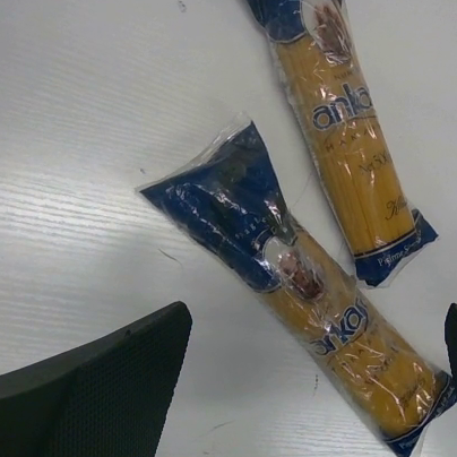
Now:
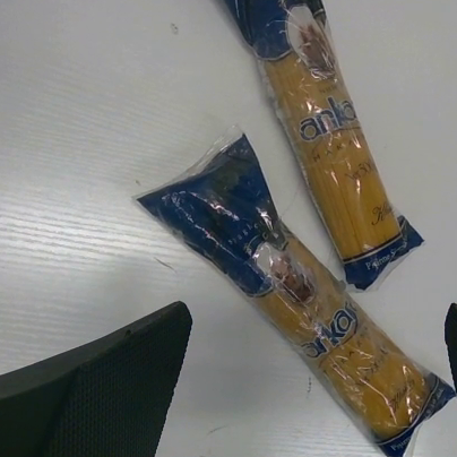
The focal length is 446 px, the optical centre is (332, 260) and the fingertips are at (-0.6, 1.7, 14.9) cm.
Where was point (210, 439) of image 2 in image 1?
[214, 435]
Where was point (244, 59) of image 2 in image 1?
[255, 40]
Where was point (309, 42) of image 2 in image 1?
[324, 24]
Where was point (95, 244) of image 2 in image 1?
[98, 235]
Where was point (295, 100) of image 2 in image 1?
[309, 86]
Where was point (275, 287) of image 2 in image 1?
[283, 284]
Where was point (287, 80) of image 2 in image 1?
[301, 65]
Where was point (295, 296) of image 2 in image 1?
[304, 293]
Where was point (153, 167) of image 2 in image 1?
[158, 155]
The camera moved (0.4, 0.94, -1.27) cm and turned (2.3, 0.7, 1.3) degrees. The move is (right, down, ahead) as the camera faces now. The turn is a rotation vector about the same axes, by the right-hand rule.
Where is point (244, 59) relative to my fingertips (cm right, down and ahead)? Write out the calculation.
Same point in image 1: (255, 40)
Lens distortion: small
Without the rotation = (255, 40) rotated by (-2.3, -0.7, -1.3) degrees = (246, 63)
Parallax in y = 63 − 59 = 4 px, too small to triangulate
Estimated depth ≈ 33.7 cm
Right of the camera ≈ -6.7 cm
Down from the camera ≈ -15.4 cm
Offset = (right, down, depth) − fingertips = (-6.7, -15.4, 33.7) − (-0.6, 1.7, 14.9) = (-6.1, -17.1, 18.8) cm
Is that point where the fingertips would close? no
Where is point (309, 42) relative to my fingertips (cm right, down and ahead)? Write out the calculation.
Same point in image 1: (324, 24)
Lens distortion: small
Without the rotation = (324, 24) rotated by (-2.3, -0.7, -1.3) degrees = (314, 47)
Parallax in x = 314 − 309 = 5 px, too small to triangulate
Estimated depth ≈ 31.7 cm
Right of the camera ≈ -1.7 cm
Down from the camera ≈ -15.7 cm
Offset = (right, down, depth) − fingertips = (-1.7, -15.7, 31.7) − (-0.6, 1.7, 14.9) = (-1.1, -17.4, 16.8) cm
Is that point where the fingertips would close? no
